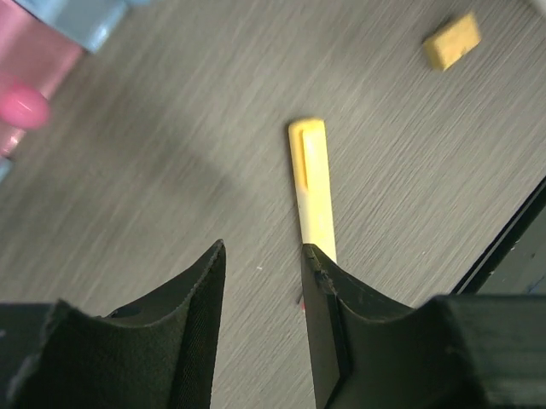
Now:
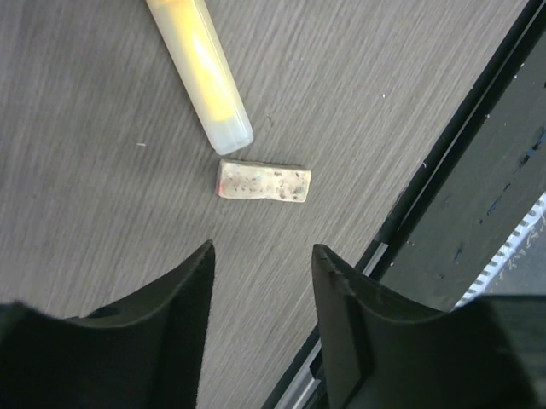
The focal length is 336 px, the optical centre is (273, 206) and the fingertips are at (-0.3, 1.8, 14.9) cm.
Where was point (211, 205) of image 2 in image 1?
[291, 315]
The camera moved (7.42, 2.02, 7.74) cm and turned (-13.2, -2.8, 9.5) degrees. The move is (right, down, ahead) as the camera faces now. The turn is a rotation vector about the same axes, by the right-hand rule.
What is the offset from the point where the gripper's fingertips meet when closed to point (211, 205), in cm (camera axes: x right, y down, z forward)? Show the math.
Same point in image 1: (291, 315)
Lens distortion: small
With the camera's turn undone = (291, 315) rotated by (13.2, 2.8, -9.5) degrees = (317, 229)
Shift in x = 317 − 211 = 106 px
Pixels from centre = 317 − 273 = 44 px
Depth = (focal length × move right − pixels from centre × move ahead) ÷ shift = (336 × 7.42 − 44 × 7.74) ÷ 106 = (2493.12 − 340.56) ÷ 106 = 2152.56 ÷ 106 = 20.3 cm
Right of the camera = (x − centre x) × depth ÷ focal length = (211 − 273) × 20.3 ÷ 336 = -3.7 cm
Down from the camera = (y − centre y) × depth ÷ focal length = (205 − 206) × 20.3 ÷ 336 = -0.1 cm
Offset = (right, down, depth) − fingertips = (-3.7, -0.1, 20.3) − (-0.3, 1.8, 14.9) = (-3.4, -1.9, 5.4) cm
Between the fingers? no
